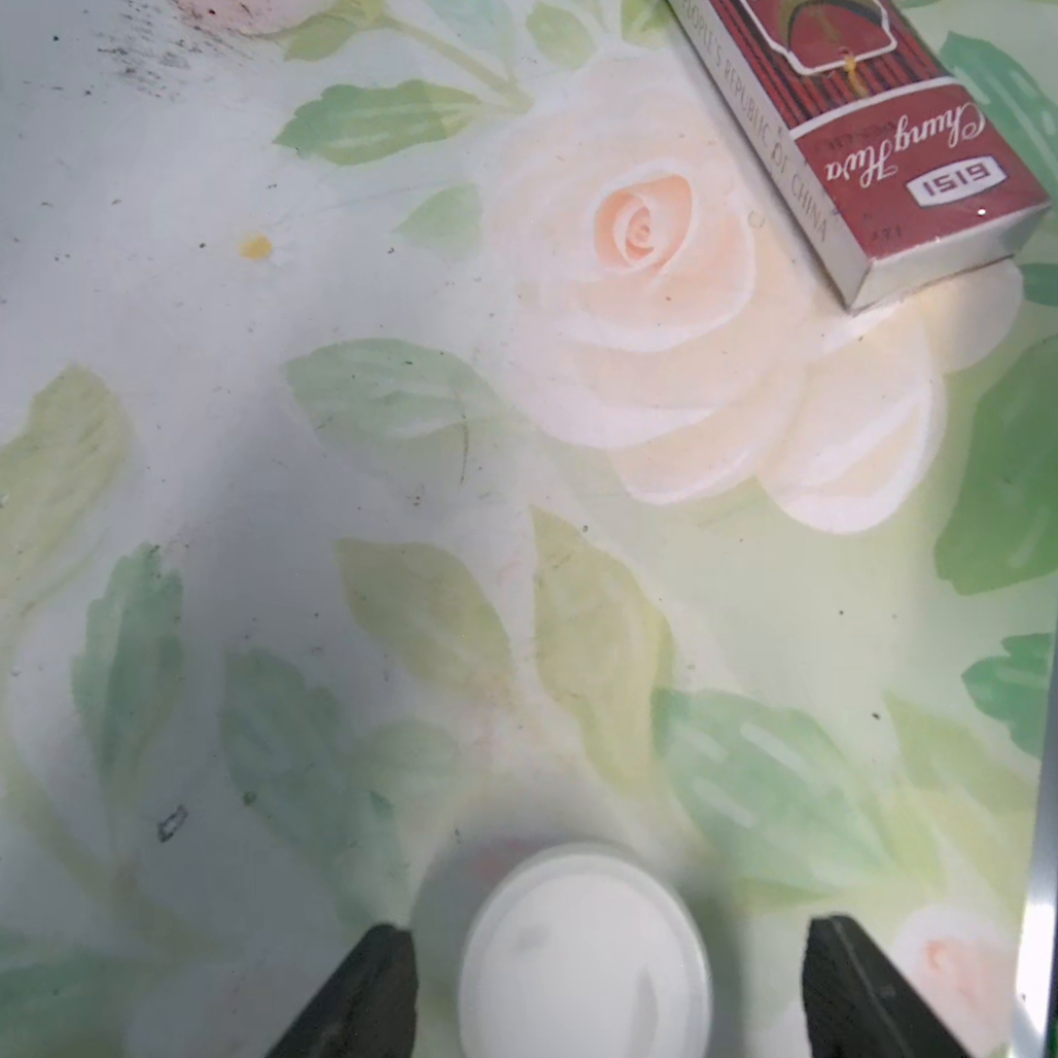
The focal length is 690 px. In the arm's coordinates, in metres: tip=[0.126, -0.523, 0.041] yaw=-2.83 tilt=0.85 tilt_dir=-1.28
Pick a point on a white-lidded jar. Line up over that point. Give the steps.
White-lidded jar: at (586, 979)
Going straight down, the gripper lands at: (611, 930)
Offset right in the picture: about -0.004 m
Offset up in the picture: about -0.005 m
Picture right, in the arm's axes = (cos(yaw), sin(yaw)) = (cos(-2.83), sin(-2.83)) = (-0.952, -0.307)
Picture up, in the arm's axes = (-sin(yaw), cos(yaw)) = (0.307, -0.952)
Move = offset right * picture right + offset up * picture up = -0.004 * (-0.952, -0.307) + (-0.005) * (0.307, -0.952) = (0.002, 0.006) m
Target = tip + move = (0.126, -0.523) + (0.002, 0.006) = (0.128, -0.517) m
Distance to move = sqrt(0.002^2 + 0.006^2) = 0.006 m
Already lined up (within 0.02 m)? 0.006 < 0.02, so yes
